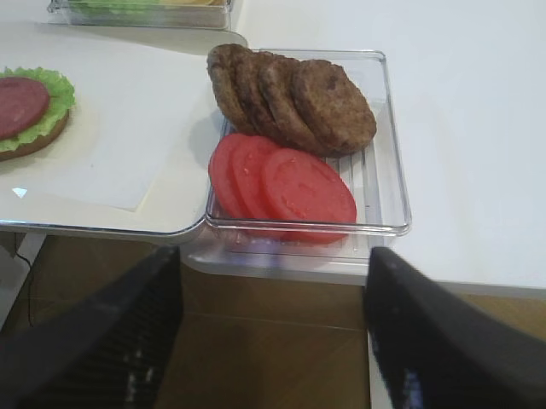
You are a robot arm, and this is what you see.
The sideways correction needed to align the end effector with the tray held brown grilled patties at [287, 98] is 1.2 centimeters right.
